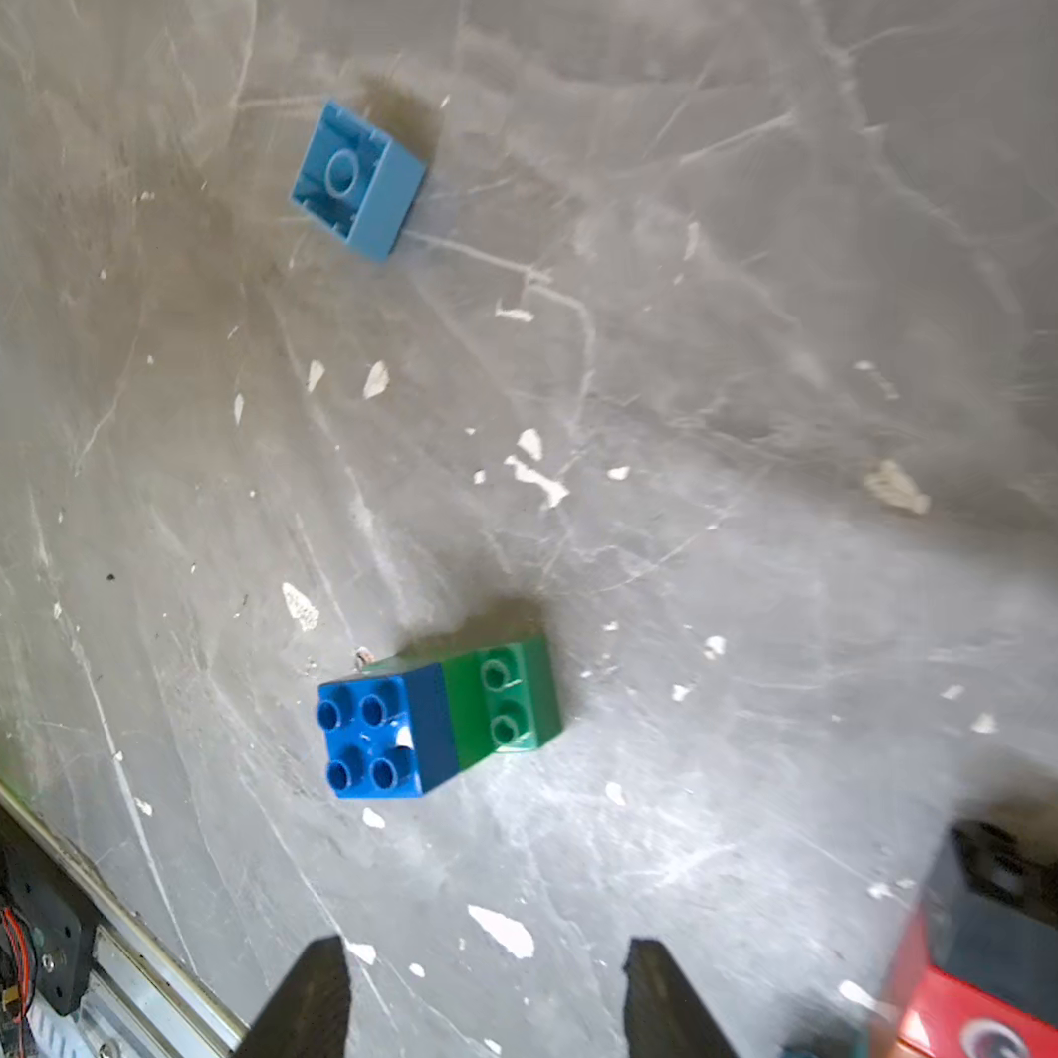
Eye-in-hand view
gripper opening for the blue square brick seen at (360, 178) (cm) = 3.9
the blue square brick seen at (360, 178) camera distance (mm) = 220
